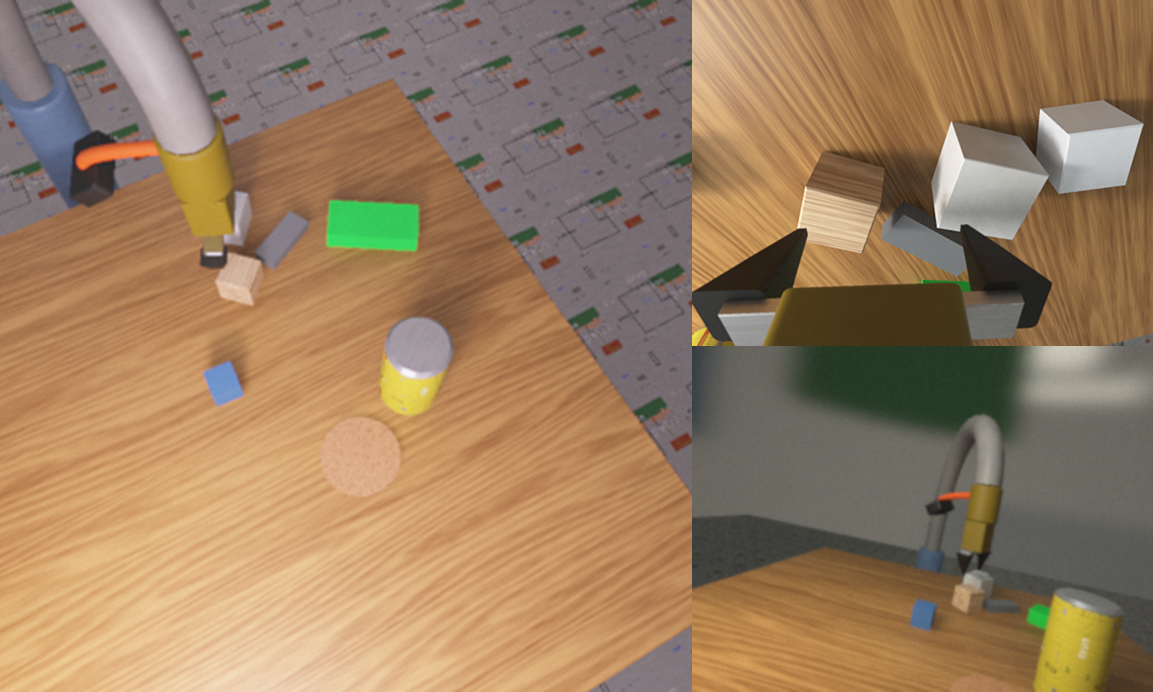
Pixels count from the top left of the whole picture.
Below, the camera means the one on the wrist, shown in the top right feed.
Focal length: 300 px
**Report the depth value at the cube @ (841,202). (in inches)**
6

**Where does the cube @ (841,202) sit laterally compared with the fingertips (inches)? Positive means right.**
-1

**Left or right of the gripper: the block @ (985,181)?**
right

